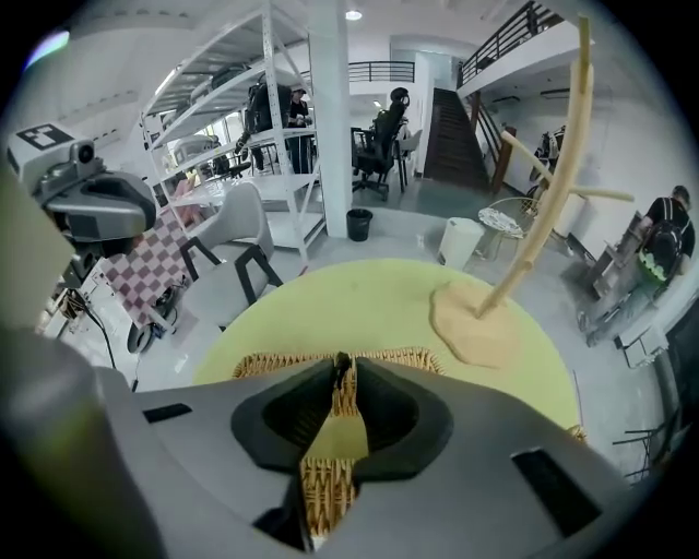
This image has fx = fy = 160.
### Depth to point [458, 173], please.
about 2.522 m

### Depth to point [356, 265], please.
about 0.327 m

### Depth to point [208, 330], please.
about 1.009 m

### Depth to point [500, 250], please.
about 1.302 m

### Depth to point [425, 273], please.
about 0.303 m

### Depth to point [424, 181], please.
about 2.344 m

